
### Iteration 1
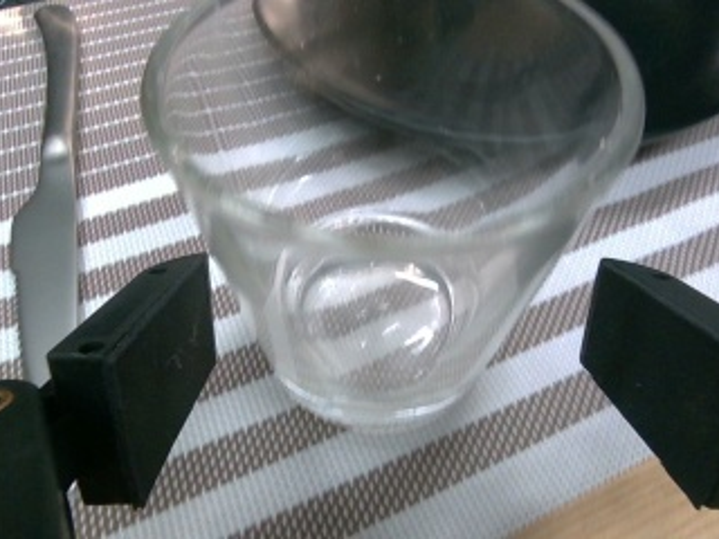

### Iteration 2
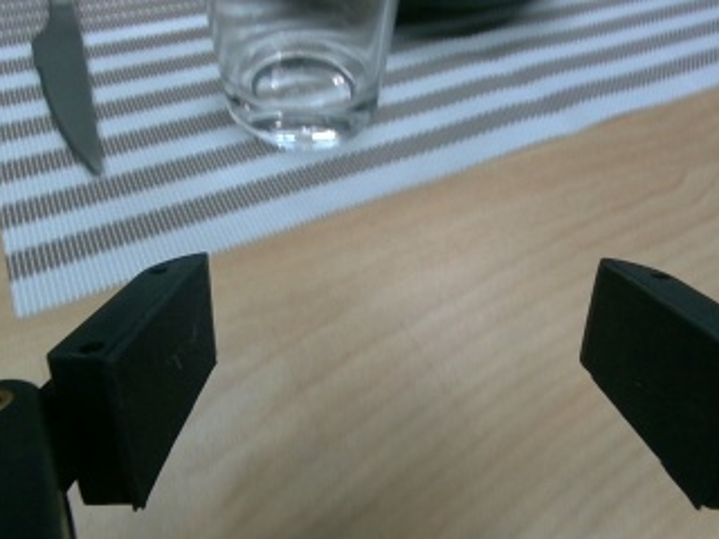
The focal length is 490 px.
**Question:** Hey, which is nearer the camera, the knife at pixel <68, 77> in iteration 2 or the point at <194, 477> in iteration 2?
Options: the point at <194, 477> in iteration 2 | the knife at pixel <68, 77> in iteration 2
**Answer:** the point at <194, 477> in iteration 2

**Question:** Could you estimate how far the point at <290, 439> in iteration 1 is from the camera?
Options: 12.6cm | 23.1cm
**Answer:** 12.6cm

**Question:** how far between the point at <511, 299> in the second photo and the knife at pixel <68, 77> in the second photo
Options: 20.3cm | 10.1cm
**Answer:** 20.3cm

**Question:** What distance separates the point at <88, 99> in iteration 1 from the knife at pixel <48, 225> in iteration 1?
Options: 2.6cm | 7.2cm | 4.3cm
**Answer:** 7.2cm

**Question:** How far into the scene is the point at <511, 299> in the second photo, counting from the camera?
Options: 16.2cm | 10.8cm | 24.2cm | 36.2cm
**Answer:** 16.2cm

